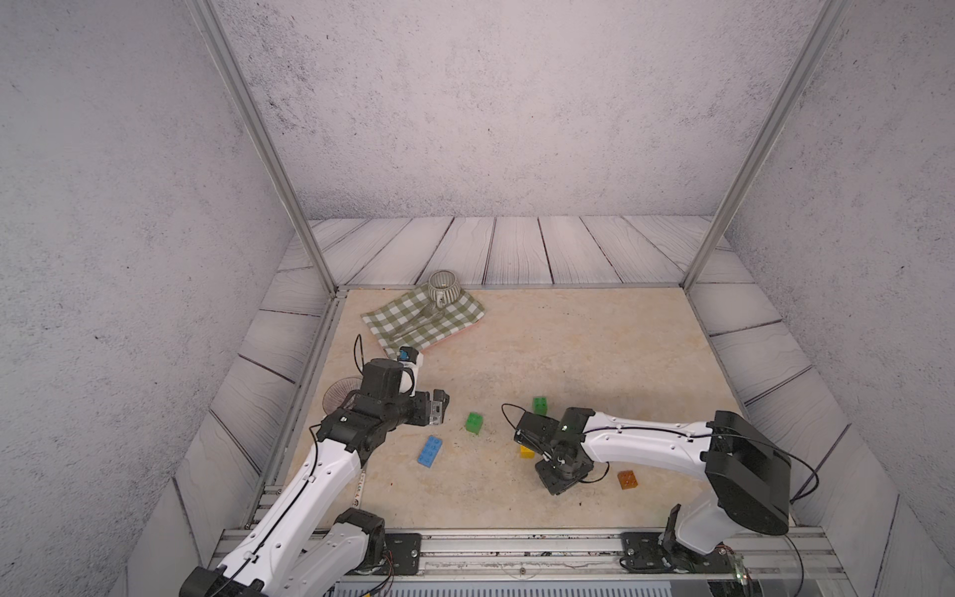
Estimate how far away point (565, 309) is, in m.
1.180
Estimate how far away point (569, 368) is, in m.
1.036
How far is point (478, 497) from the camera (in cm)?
82.2
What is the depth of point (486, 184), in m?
1.010
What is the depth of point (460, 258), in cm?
119.5
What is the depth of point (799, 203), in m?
0.821
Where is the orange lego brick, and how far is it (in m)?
(626, 479), 0.827 m
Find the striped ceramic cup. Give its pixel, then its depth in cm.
(444, 289), 113.1 cm
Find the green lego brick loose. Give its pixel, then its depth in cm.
(473, 421), 90.0 cm
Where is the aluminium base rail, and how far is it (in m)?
(783, 561), 0.742 m
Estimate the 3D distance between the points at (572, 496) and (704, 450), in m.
0.438
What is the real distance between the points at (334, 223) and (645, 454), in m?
0.987
